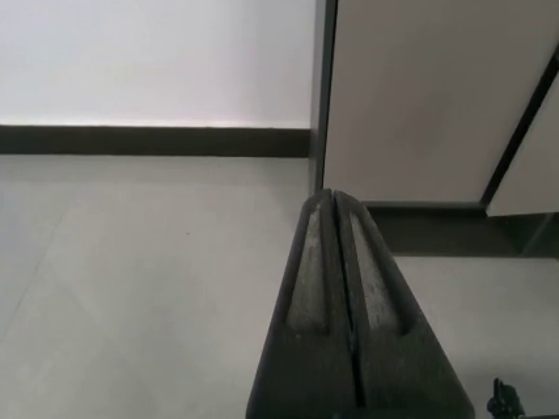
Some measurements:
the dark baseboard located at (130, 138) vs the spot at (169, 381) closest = The spot at (169, 381)
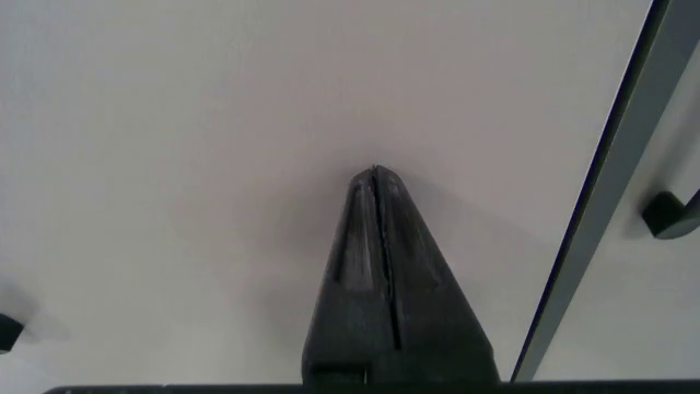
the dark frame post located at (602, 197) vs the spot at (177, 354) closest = The dark frame post located at (602, 197)
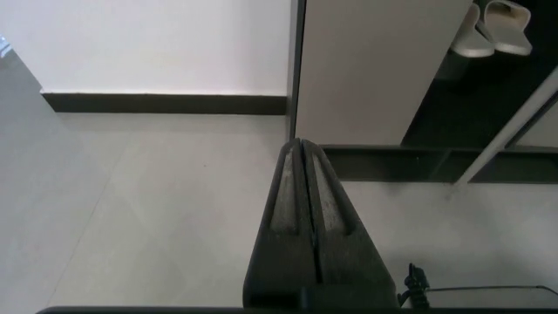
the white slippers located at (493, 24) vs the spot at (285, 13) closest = The white slippers located at (493, 24)
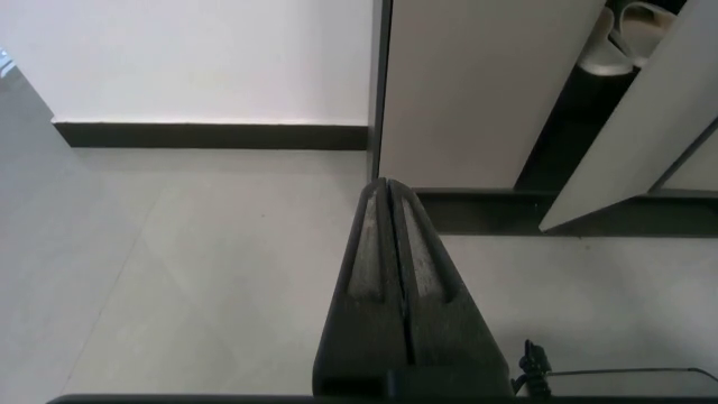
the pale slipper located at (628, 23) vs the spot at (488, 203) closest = The pale slipper located at (628, 23)
